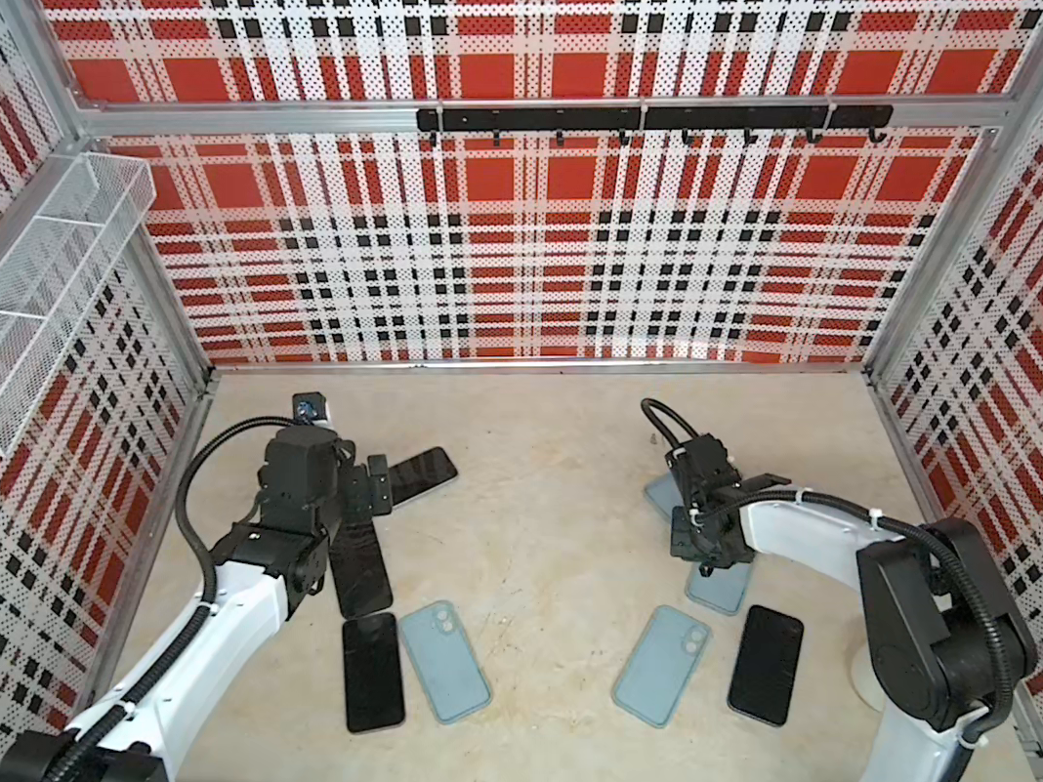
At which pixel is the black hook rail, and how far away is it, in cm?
(487, 118), 89.4 cm
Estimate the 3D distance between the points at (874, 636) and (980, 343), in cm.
67.5
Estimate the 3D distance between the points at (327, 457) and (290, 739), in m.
0.409
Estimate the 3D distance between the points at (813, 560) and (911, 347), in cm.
73.3
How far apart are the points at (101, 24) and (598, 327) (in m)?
0.808
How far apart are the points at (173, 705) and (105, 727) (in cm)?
3.8
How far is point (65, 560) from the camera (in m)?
0.912
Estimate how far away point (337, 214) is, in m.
1.053
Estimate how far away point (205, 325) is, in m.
1.195
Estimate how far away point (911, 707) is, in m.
0.522
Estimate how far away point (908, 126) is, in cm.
94.6
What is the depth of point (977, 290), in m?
1.022
